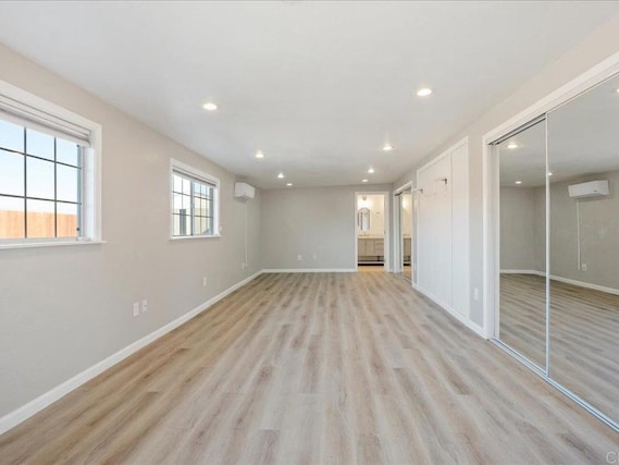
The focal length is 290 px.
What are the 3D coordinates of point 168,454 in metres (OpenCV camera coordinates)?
(-0.73, 1.14, 1.52)

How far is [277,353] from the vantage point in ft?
9.01

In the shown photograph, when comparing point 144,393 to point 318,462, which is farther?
point 144,393

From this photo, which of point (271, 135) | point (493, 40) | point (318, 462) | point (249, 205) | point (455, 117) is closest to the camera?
point (318, 462)

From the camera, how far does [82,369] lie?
7.43 ft

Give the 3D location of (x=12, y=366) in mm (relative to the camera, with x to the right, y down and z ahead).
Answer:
(-1769, 798, 1776)

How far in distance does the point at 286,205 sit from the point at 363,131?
4.97m

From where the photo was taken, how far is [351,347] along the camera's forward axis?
2837 millimetres

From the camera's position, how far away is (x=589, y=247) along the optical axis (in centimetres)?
210

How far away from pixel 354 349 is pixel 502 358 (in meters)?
1.28

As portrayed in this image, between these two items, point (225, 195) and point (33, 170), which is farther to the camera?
point (225, 195)

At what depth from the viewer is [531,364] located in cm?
237

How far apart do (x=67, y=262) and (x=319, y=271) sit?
6.29 m

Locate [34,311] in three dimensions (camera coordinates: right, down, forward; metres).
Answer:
(-1.77, 0.51, 1.92)

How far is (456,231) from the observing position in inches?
145

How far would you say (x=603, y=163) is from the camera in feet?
6.59

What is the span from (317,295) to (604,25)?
4.54 metres

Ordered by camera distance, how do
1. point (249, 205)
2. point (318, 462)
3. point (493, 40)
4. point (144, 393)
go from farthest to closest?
1. point (249, 205)
2. point (144, 393)
3. point (493, 40)
4. point (318, 462)

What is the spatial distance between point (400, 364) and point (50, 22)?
3.23 meters

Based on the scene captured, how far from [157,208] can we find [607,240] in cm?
398

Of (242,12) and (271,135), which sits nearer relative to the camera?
(242,12)

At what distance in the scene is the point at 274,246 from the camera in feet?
27.0

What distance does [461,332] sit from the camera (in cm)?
318
